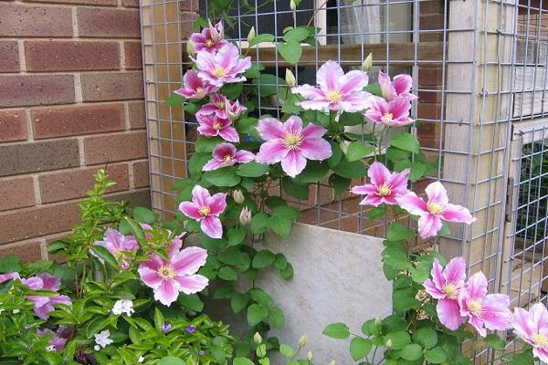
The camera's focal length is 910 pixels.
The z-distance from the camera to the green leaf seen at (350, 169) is 1.69 m.
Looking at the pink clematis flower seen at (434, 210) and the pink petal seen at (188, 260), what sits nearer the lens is the pink clematis flower.
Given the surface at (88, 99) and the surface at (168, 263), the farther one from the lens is the surface at (88, 99).
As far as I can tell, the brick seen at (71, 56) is 1.97 m from the camera.
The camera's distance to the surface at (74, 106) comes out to 1.99 m.
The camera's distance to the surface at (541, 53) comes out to 1.77 m.
